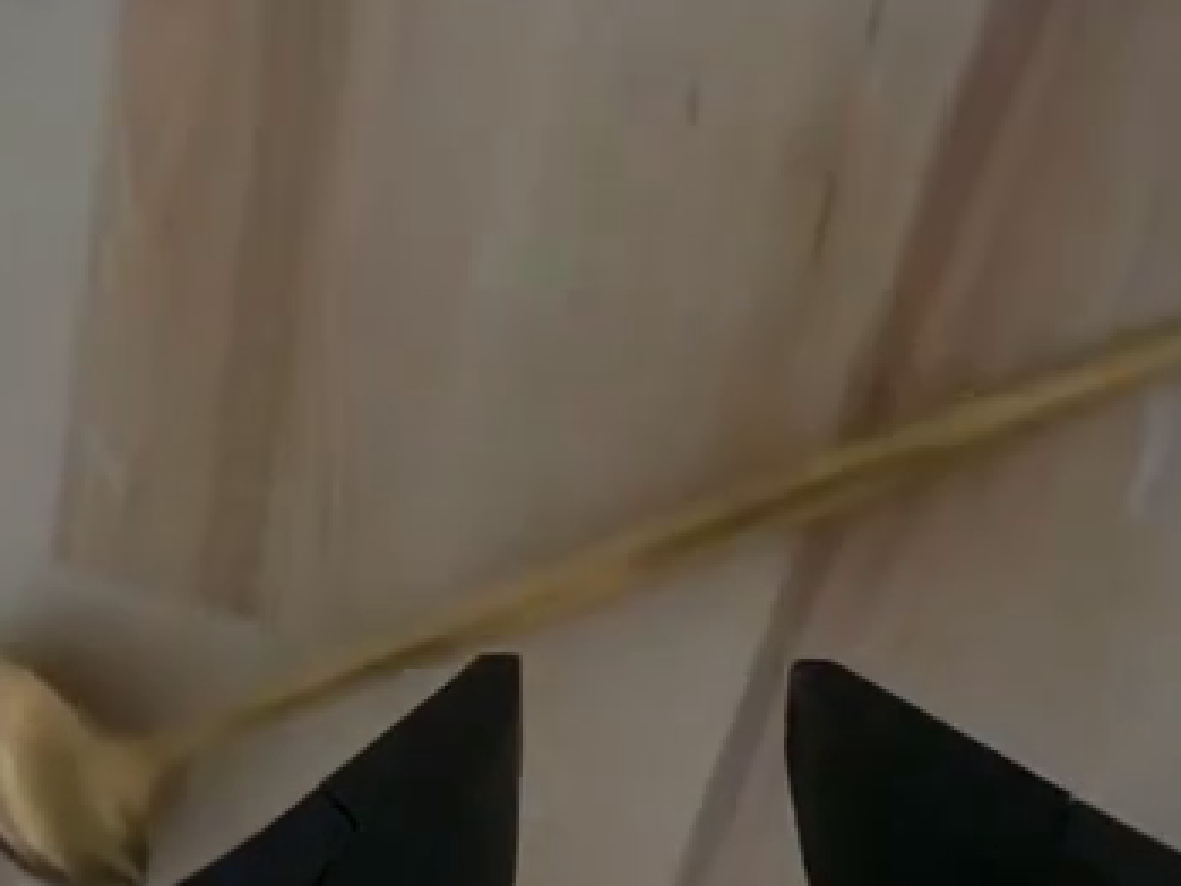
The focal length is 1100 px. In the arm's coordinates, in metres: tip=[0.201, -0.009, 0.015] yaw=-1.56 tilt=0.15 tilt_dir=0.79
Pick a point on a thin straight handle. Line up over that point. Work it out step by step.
Thin straight handle: at (537, 619)
Where the gripper would land: (680, 641)
Error right in the picture ≈ -0.018 m
Error up in the picture ≈ 0.002 m
Picture right, in the arm's axes = (cos(yaw), sin(yaw)) = (cos(-1.56), sin(-1.56)) = (0.011, -1.000)
Picture up, in the arm's axes = (-sin(yaw), cos(yaw)) = (1.000, 0.011)
Move = error right × picture right + error up × picture up = -0.018 × (0.011, -1.000) + 0.002 × (1.000, 0.011) = (0.002, 0.018) m
Target = tip + move = (0.201, -0.009) + (0.002, 0.018) = (0.203, 0.009) m
Distance to move = √(0.002² + 0.018²) = 0.018 m
Lined up before moving (within 0.02 m)? 0.018 < 0.02, so yes
